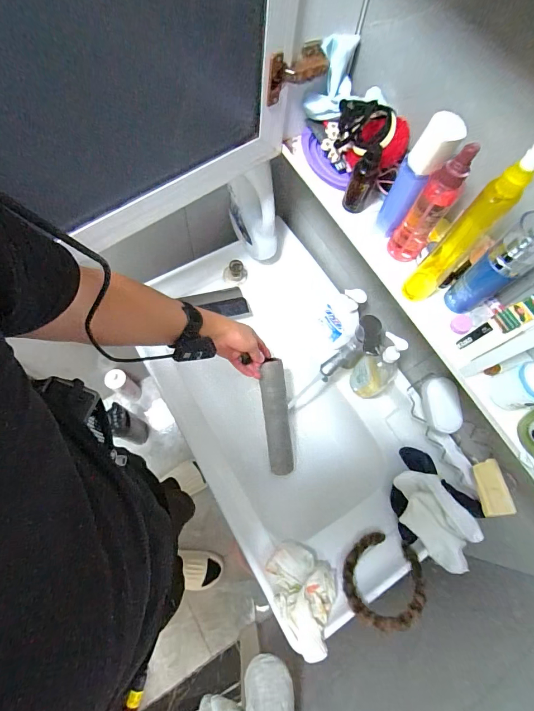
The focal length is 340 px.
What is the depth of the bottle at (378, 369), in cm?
70.2
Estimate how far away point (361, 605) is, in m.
0.62
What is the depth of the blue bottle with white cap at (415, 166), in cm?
43.2
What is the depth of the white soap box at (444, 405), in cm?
62.3
